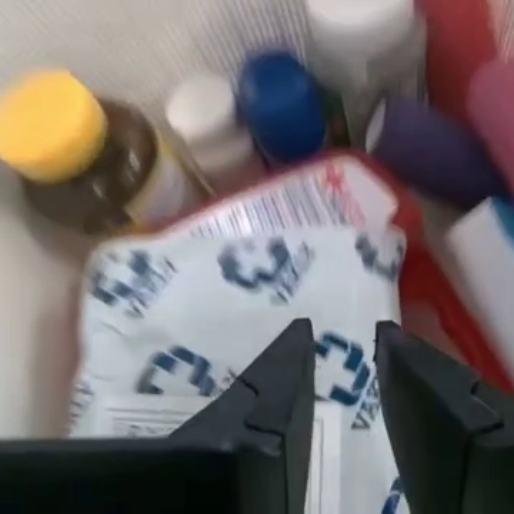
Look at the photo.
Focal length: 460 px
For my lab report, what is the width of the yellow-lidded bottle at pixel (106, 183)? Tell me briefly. It measures about 6.7 cm.
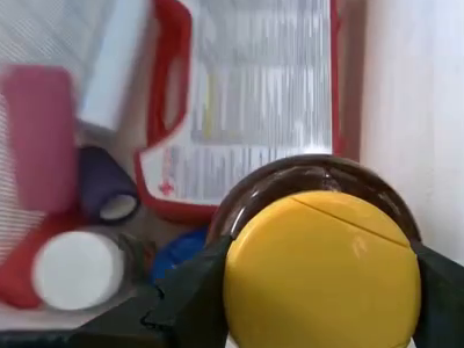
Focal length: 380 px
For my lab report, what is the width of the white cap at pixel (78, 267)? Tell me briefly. It measures about 5.9 cm.
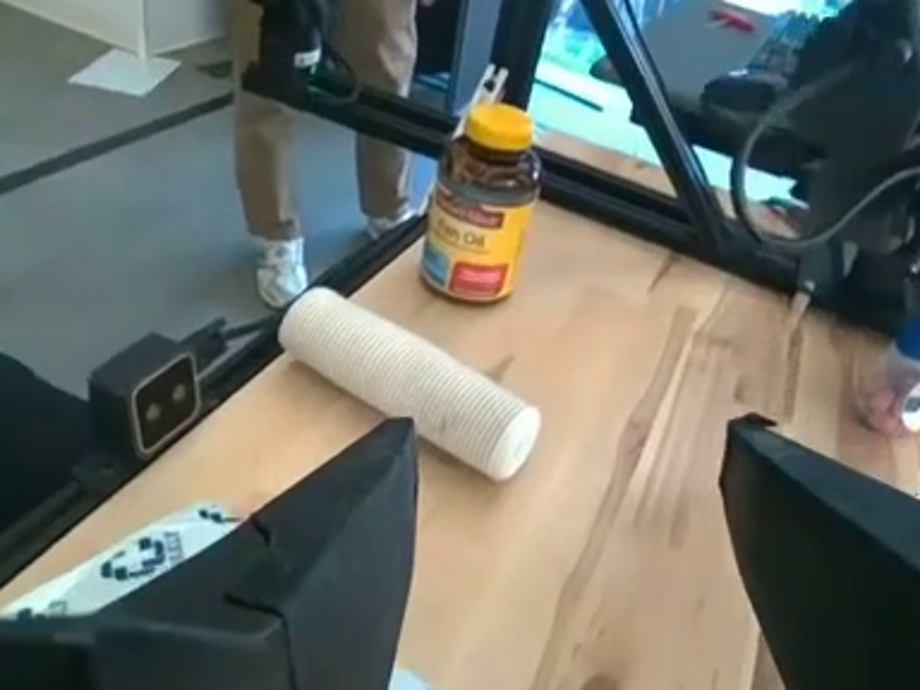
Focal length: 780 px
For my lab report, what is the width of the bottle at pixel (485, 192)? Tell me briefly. It measures about 6.8 cm.
